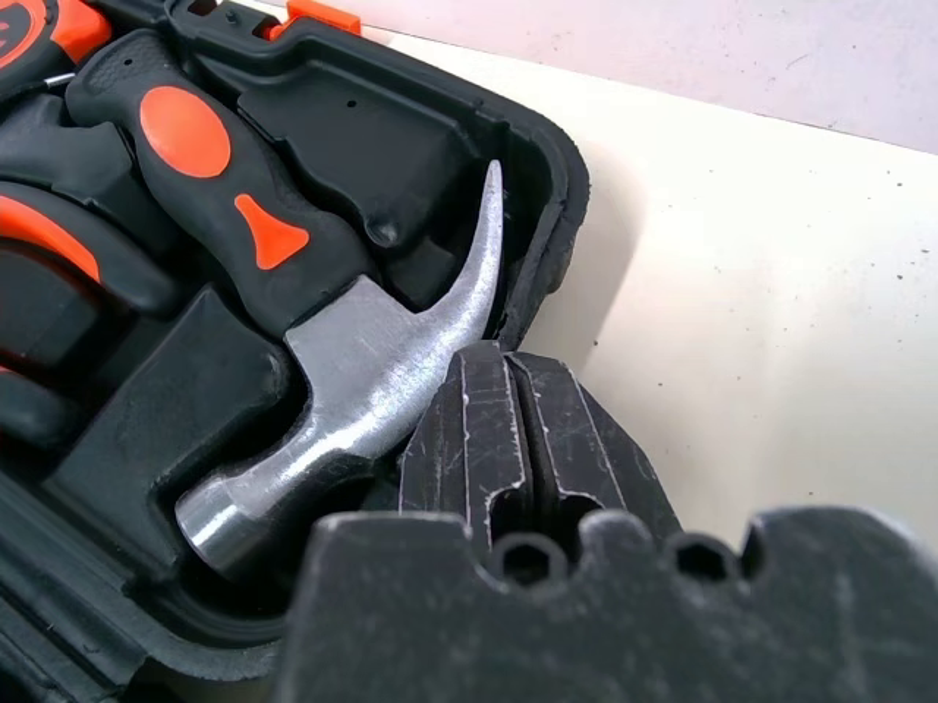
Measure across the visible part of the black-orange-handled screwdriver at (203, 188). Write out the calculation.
Actual span ≈ 2.5 cm
Opposite edges: (172, 217), (260, 138)
Span in the image = sqrt((260 - 172)^2 + (217 - 138)^2) = 118 px
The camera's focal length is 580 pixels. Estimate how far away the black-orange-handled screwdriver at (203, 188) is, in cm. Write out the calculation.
Depth = focal length * actual span / span in the image = 580 * 2.5 / 118 = 12.3 cm
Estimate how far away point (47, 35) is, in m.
0.12
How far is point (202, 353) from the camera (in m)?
0.11
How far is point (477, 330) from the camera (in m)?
0.10
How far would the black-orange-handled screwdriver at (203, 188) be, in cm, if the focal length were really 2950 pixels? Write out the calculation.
Depth = focal length * actual span / span in the image = 2950 * 2.5 / 118 = 62.5 cm
